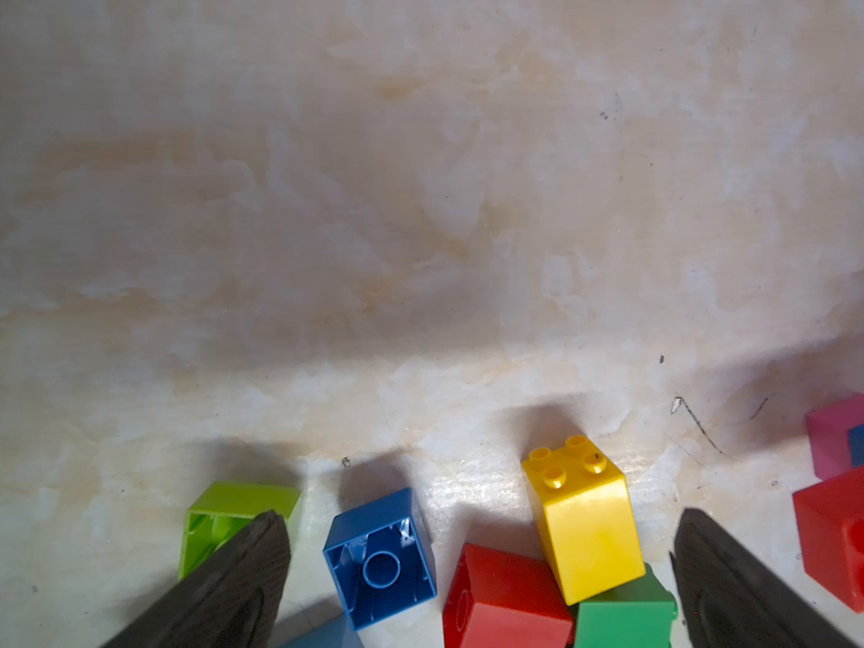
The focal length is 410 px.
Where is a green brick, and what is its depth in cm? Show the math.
Position in the image: (621, 633)
Endpoints: (575, 625), (672, 625)
Size in the image = 672 - 575 = 97 px
True size: about 3.8 cm
Depth = focal length * true size / size in the image = 410 * 3.8 / 97 = 16.1 cm
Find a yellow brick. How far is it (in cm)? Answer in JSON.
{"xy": [581, 520], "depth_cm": 14.5}
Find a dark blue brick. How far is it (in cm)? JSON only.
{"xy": [379, 557], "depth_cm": 14.9}
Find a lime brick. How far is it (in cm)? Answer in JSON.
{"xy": [239, 502], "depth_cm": 14.1}
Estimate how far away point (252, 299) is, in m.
0.152
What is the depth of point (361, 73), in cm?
15.1
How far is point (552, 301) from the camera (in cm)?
17.0
